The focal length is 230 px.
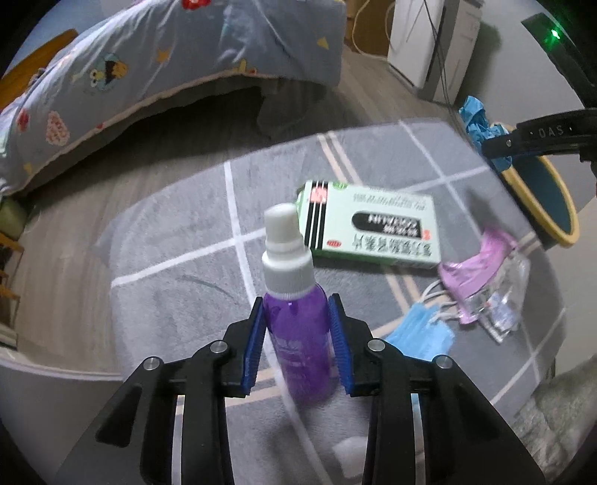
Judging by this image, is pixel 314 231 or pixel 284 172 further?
pixel 284 172

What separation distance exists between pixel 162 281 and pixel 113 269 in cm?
7.6

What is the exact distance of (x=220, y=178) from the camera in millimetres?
234

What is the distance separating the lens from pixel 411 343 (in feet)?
0.467

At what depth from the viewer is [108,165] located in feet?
2.039

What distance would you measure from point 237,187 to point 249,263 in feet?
0.285

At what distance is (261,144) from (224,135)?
0.138m

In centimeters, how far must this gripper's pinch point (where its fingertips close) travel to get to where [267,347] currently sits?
5.9

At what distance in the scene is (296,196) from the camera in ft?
0.734

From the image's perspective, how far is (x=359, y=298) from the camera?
0.589 feet

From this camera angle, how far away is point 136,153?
24.73 inches

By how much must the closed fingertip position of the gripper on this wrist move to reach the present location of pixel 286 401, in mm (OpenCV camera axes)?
(-9, 82, 13)

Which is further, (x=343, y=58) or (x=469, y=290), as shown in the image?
(x=343, y=58)

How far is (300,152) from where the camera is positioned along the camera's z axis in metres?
0.249

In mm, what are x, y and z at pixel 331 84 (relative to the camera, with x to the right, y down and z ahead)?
(84, -423, 487)

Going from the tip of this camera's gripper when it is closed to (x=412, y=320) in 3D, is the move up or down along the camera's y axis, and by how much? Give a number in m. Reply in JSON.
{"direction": "down", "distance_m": 0.022}

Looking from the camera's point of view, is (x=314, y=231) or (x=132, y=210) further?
(x=132, y=210)

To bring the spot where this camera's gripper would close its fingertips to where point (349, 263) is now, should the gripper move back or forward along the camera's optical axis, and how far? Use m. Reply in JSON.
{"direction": "forward", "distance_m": 0.063}

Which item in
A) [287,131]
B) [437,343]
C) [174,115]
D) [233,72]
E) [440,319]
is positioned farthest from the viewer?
[174,115]

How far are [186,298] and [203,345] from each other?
44 millimetres

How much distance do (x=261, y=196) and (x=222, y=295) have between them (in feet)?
0.339

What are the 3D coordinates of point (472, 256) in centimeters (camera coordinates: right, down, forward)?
(18.2, 1.0, 18.9)

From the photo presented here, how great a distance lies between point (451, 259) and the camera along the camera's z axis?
190mm

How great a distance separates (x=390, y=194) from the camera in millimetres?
200

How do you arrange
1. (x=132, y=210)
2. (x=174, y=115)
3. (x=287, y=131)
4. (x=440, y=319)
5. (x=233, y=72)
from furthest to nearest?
1. (x=174, y=115)
2. (x=287, y=131)
3. (x=233, y=72)
4. (x=132, y=210)
5. (x=440, y=319)

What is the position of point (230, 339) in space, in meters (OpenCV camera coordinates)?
(-0.028, 0.038, 0.084)

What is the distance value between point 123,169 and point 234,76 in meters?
0.501
